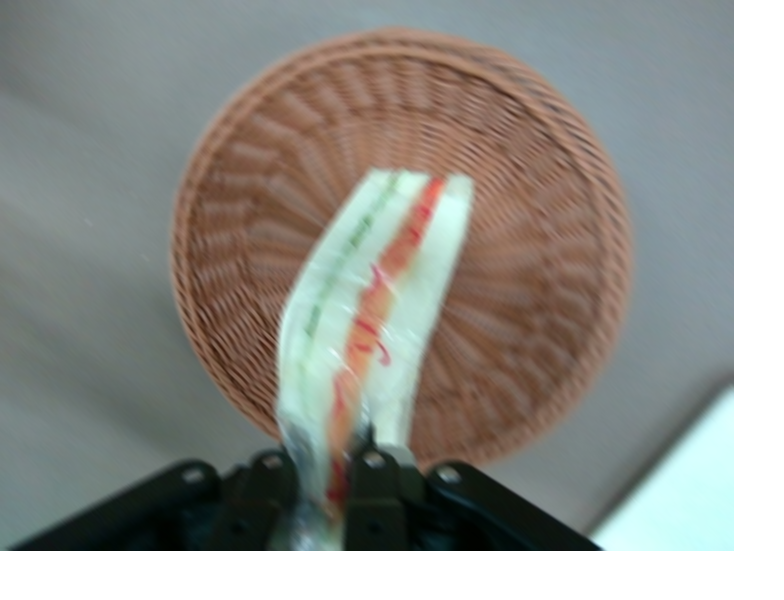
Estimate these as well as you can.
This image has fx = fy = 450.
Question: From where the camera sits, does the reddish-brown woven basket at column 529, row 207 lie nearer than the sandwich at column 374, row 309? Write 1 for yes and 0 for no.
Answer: 0

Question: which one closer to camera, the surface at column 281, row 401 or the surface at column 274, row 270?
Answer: the surface at column 281, row 401

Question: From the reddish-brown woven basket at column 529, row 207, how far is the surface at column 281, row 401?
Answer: ~23.0 centimeters

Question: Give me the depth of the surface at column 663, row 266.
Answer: ~31.4 centimeters

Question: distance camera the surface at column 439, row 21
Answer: ~29.0 centimeters

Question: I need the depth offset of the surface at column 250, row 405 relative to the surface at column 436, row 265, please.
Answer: ~16.4 centimeters

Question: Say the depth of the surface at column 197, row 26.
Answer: ~30.9 centimeters

